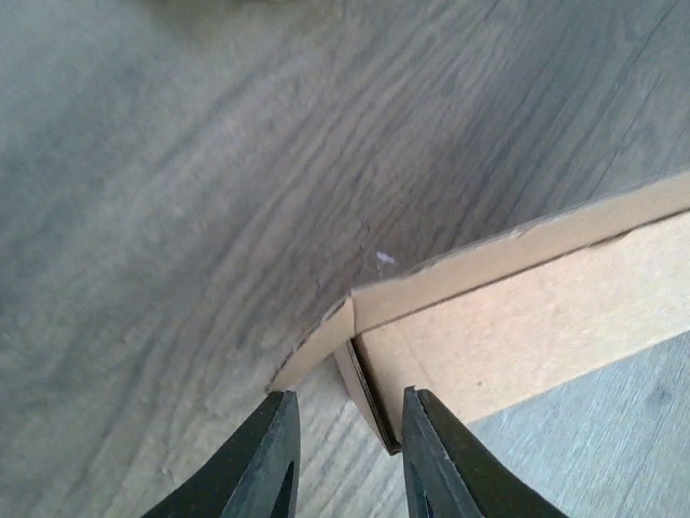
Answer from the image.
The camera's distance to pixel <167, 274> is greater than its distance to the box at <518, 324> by 13cm.
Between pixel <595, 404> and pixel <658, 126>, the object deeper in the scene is pixel <658, 126>.
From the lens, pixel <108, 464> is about 21cm away.
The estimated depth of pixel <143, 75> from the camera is 27cm.
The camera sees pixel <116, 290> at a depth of 24cm.
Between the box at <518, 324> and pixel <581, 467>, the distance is 17cm.
